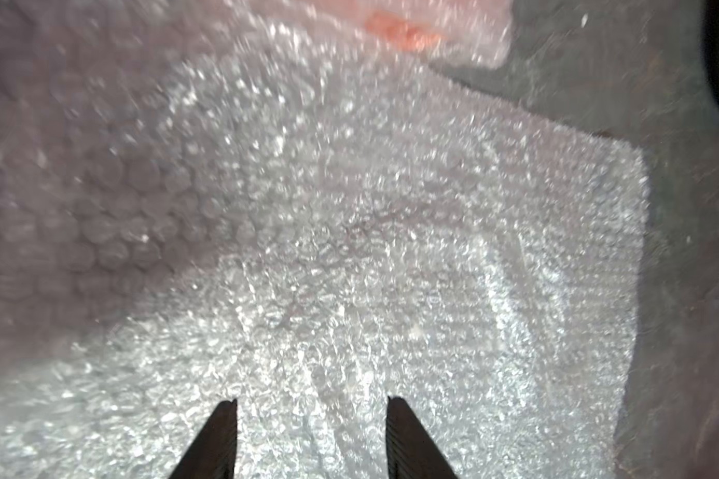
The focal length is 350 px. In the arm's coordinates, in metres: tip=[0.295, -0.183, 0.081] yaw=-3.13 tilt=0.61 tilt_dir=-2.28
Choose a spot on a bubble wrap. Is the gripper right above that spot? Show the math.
Bubble wrap: at (216, 207)
Spot straight below the gripper: (247, 331)
Offset right in the picture: about -0.013 m
Offset up in the picture: about 0.053 m
Picture right, in the arm's axes = (cos(yaw), sin(yaw)) = (cos(-3.13), sin(-3.13)) = (-1.000, -0.012)
Picture up, in the arm's axes = (-sin(yaw), cos(yaw)) = (0.012, -1.000)
Move = offset right * picture right + offset up * picture up = -0.013 * (-1.000, -0.012) + 0.053 * (0.012, -1.000) = (0.014, -0.053) m
New position = tip + move = (0.295, -0.183) + (0.014, -0.053) = (0.309, -0.236) m
Length of the move = sqrt(0.014^2 + (-0.053)^2) = 0.055 m
Lined up (within 0.02 m)? 0.055 >= 0.02, so no
